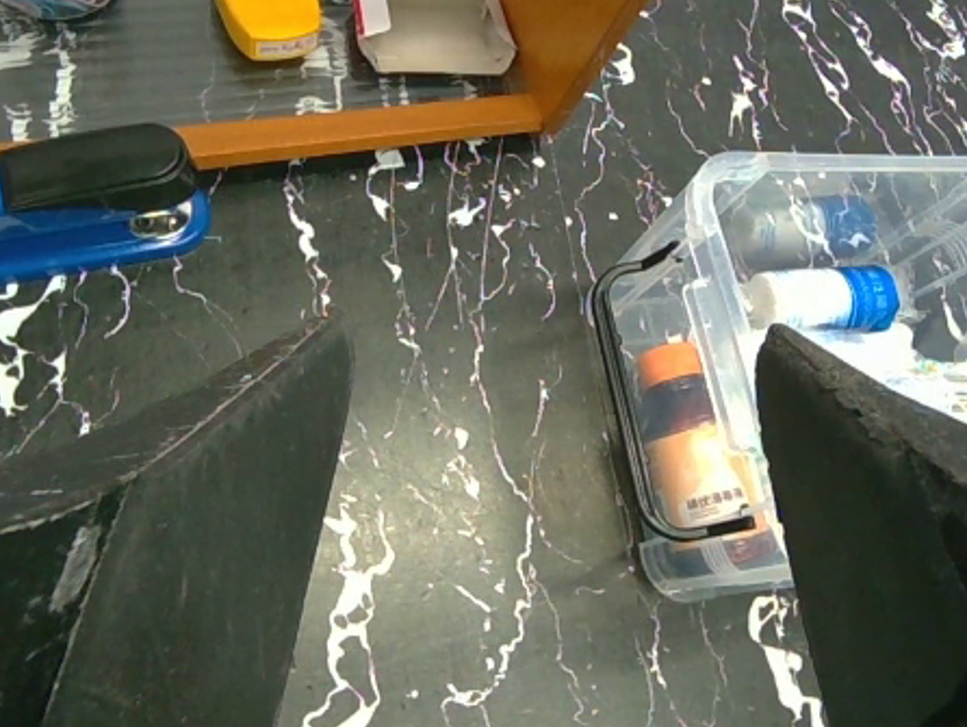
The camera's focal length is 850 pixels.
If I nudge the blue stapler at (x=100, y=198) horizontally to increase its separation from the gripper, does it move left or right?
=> Left.
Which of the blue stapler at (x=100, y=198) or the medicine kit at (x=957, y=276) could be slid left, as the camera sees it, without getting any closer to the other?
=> The blue stapler.
